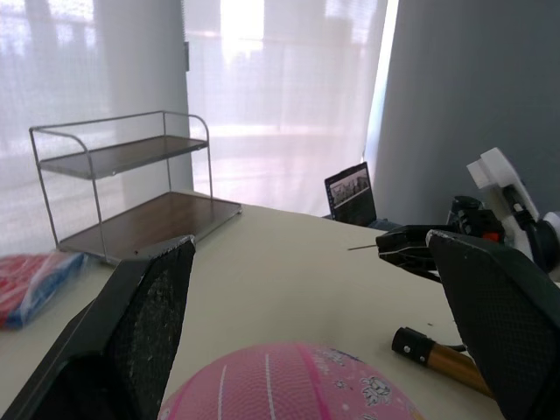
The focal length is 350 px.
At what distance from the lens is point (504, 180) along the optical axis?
0.264 meters

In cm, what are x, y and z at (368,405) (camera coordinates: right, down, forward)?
(4.0, 8.6, 15.0)

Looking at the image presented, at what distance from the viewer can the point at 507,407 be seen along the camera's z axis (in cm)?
7.2

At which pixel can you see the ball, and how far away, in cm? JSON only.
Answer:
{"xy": [293, 385], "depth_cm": 15.3}

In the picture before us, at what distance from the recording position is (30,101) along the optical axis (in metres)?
0.629

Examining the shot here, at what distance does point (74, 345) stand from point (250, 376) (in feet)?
0.364

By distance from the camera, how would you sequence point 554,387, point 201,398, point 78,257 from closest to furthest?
point 554,387 → point 201,398 → point 78,257

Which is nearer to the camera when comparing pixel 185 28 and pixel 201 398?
pixel 201 398

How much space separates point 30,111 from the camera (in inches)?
24.89

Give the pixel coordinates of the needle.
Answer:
(362, 247)

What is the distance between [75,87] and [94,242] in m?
0.342

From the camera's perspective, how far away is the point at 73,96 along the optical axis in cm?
69.7

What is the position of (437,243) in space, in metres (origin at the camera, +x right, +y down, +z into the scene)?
(0.047, 0.011, 0.102)

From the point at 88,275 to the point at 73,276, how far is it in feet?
0.067

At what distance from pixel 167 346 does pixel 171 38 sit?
90.6 centimetres

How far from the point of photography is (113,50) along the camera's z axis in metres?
0.737

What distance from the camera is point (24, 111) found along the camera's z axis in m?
0.623

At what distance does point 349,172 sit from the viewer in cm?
112.3

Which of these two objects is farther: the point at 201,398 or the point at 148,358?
the point at 201,398
